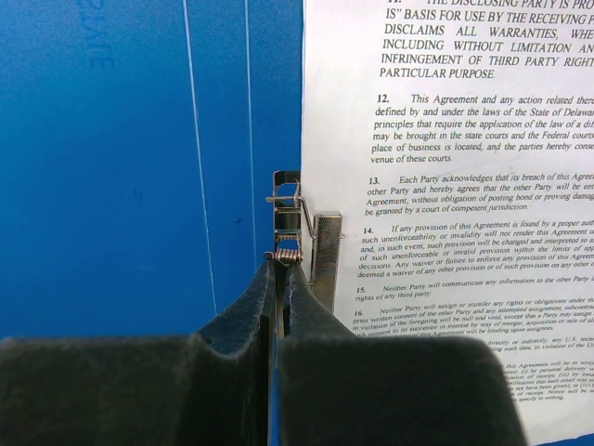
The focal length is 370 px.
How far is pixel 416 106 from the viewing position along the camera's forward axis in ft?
0.528

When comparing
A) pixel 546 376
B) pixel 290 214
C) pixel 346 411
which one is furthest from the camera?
pixel 546 376

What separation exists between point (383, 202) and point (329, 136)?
42 millimetres

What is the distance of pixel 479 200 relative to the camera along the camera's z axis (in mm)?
183

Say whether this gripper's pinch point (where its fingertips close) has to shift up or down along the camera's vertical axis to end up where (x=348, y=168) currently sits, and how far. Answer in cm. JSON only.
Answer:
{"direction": "up", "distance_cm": 4.6}

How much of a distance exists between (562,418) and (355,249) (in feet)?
0.594

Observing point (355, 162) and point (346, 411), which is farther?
point (355, 162)

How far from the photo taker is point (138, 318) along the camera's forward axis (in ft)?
0.793

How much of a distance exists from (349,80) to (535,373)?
20.2 cm

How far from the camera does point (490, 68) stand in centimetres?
15.6

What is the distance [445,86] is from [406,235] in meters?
0.071

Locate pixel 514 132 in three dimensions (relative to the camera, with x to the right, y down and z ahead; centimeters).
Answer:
(10.2, -4.4, 17.1)

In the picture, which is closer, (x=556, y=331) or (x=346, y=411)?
(x=346, y=411)

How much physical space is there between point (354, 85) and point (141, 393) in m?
0.151

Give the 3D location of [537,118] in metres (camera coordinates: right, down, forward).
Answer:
(0.112, -0.050, 0.169)

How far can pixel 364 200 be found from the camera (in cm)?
17.5

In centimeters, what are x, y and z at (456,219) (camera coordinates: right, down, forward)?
(8.0, -0.3, 18.6)

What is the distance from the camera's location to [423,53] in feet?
0.504

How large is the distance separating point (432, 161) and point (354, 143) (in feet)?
0.130

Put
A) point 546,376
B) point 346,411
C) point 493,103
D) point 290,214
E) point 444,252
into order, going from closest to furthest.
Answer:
point 346,411, point 290,214, point 493,103, point 444,252, point 546,376

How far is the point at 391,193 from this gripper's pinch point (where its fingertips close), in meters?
0.066

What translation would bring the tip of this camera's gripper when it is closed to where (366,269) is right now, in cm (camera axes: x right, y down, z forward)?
(4.0, 0.3, 3.9)

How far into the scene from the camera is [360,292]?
0.193m

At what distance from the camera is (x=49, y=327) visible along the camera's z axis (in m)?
0.247

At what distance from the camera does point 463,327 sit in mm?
208

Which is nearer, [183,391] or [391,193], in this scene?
[183,391]

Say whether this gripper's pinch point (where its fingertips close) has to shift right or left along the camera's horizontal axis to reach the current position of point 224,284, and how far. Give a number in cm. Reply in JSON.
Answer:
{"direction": "left", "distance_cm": 4.3}
